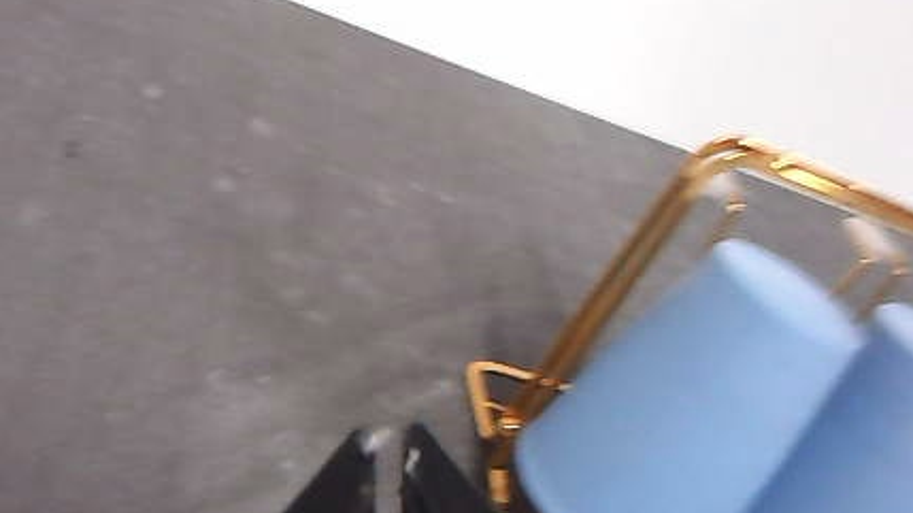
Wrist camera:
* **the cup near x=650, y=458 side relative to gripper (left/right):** right
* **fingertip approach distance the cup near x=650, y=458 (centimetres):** 18.3
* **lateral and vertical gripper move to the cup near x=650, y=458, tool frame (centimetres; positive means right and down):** 9.0, 12.3
